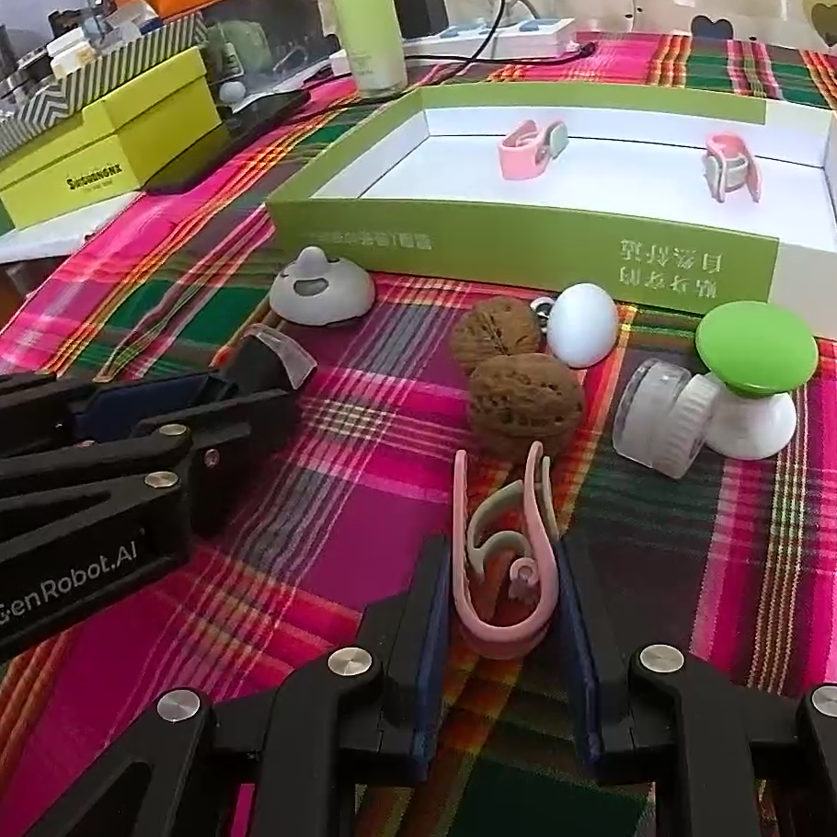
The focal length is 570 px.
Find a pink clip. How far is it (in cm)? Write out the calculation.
Position in the image: (534, 567)
Edges: (451, 552), (553, 550)
Span in the image = √((553 − 451)² + (552 − 550)²) = 102 px
Physical span ≈ 2.1 cm
Distance from the camera = focal length × physical span / span in the image = 570 × 2.1 / 102 = 11.7 cm
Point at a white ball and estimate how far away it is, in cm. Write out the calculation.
Position in the image: (585, 318)
Edges: (582, 283), (582, 367)
Span in the image = 367 − 283 = 84 px
Physical span ≈ 2.5 cm
Distance from the camera = focal length × physical span / span in the image = 570 × 2.5 / 84 = 17.0 cm
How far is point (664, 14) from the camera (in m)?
0.480
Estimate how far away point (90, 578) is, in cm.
7.9
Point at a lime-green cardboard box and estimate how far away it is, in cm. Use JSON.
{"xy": [105, 152], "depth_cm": 38.2}
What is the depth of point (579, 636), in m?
0.085
